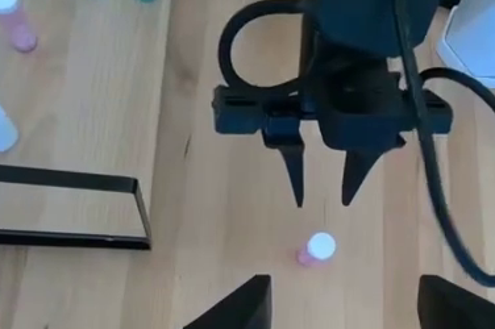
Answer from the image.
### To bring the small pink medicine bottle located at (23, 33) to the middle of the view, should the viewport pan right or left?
Left

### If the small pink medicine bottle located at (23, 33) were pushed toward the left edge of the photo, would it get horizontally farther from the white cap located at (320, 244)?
Yes

